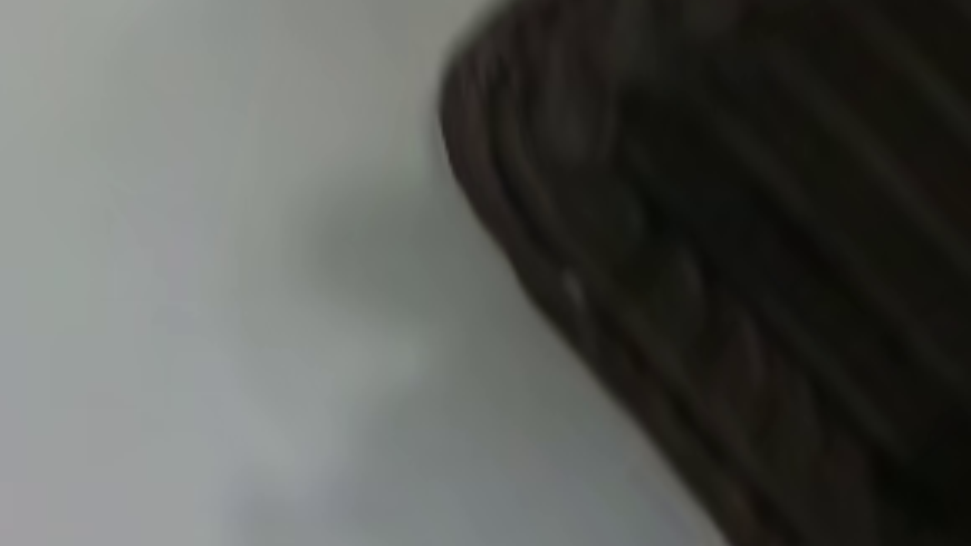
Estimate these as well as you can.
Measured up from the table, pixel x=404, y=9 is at 0 mm.
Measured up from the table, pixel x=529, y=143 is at 84 mm.
